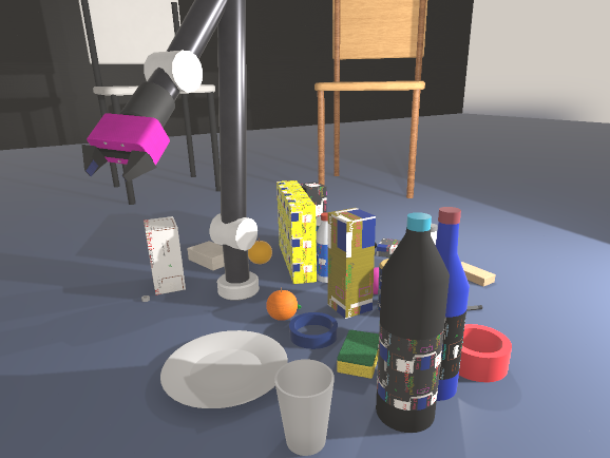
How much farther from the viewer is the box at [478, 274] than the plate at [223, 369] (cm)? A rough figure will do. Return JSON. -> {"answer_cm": 30}
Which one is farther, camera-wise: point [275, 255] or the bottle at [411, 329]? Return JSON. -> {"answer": "point [275, 255]"}
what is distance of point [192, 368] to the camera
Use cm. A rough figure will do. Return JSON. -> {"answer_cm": 76}
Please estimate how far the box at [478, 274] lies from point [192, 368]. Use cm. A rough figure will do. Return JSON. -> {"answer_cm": 70}
